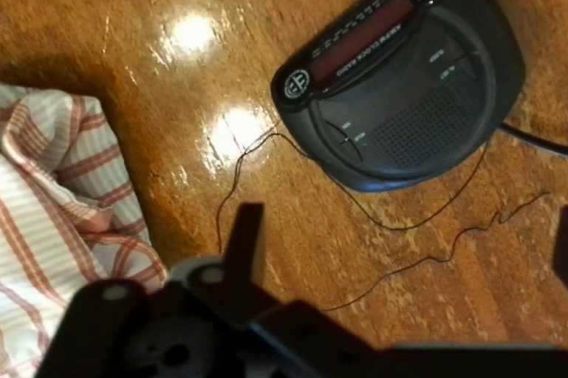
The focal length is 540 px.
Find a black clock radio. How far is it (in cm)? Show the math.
Position in the image: (398, 88)
Opposite edges: (314, 160), (499, 7)
Size in pixels = sqrt((499 - 314)^2 + (160 - 7)^2) = 240 px
Real size ≈ 12.9 cm
Distance = focal length * real size / size in pixels = 540 * 12.9 / 240 = 29.0 cm
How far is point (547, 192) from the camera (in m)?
0.350
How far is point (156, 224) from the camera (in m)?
0.414
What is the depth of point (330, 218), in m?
0.387
